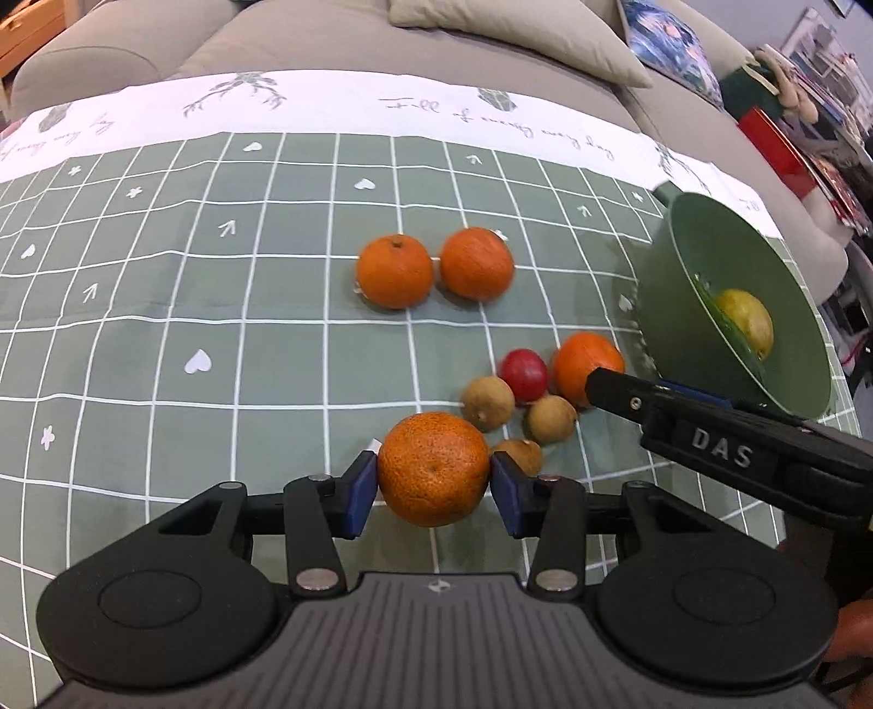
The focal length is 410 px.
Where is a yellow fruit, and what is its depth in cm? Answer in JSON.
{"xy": [741, 306], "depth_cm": 24.0}
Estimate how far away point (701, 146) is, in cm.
54.6
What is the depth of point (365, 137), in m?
0.306
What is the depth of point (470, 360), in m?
0.228
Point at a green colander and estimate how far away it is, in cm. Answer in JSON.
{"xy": [704, 242], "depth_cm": 28.7}
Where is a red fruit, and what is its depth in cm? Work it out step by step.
Position in the image: (522, 370)
Edges: (509, 351), (540, 397)
Size in pixels = √((540 - 509)² + (397 - 351)²) = 55 px
Real size ≈ 2.9 cm
Distance from the camera = focal length × real size / size in pixels = 410 × 2.9 / 55 = 21.6 cm
